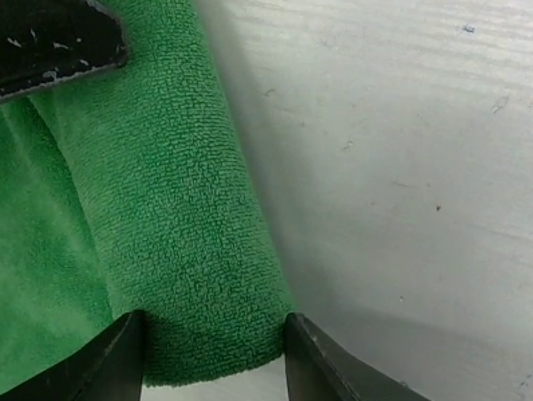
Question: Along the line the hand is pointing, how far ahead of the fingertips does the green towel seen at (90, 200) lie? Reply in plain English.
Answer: Ignoring sideways offset, the green towel is ahead of the fingertips along the approach axis by 0.030 m.

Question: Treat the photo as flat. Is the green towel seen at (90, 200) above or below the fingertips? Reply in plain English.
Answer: In the photo, the green towel seen at (90, 200) is above the fingertips.

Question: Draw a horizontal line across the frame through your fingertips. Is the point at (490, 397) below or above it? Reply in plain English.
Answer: The point at (490, 397) appears below the fingertips in the frame.

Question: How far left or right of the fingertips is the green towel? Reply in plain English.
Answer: The horizontal offset in the image from the tool tip to the green towel is 0.036 m left.

